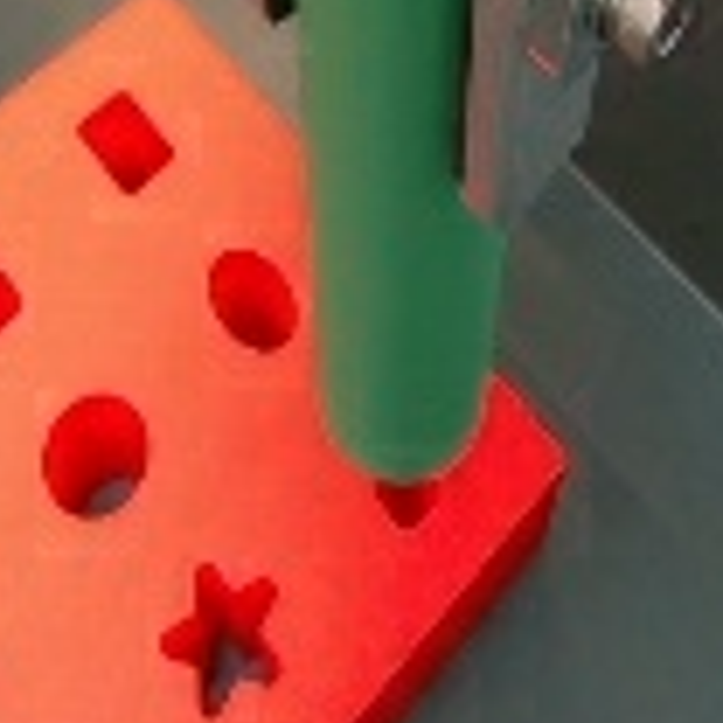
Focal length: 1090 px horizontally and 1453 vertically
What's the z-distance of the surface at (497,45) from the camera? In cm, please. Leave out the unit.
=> 11.6
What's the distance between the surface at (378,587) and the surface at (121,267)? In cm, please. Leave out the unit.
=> 12.8
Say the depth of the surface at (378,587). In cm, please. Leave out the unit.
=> 34.5
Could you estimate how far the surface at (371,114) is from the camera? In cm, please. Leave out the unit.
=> 13.4
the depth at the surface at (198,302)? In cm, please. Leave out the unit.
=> 38.4
